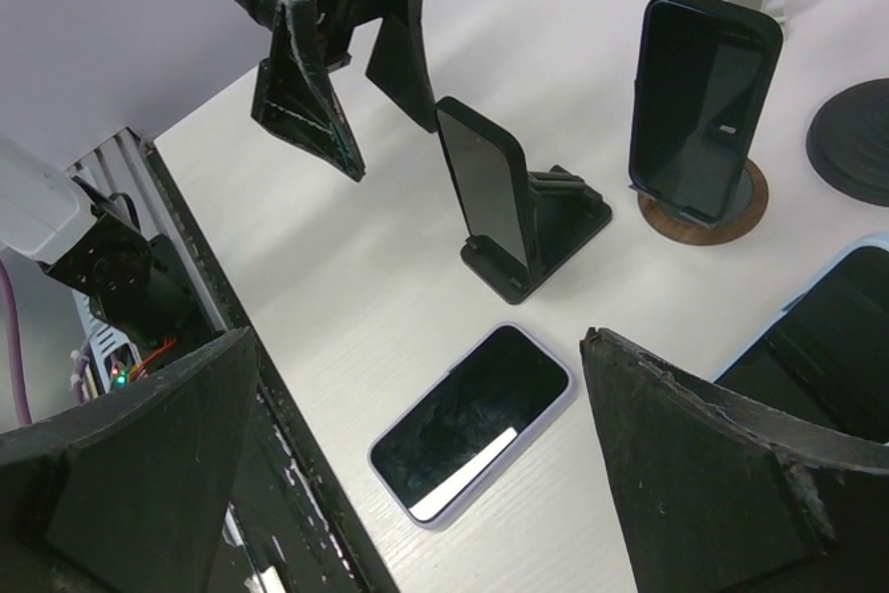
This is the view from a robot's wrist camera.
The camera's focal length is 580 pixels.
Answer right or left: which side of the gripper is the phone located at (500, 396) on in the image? Right.
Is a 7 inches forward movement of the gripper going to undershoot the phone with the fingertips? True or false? False.
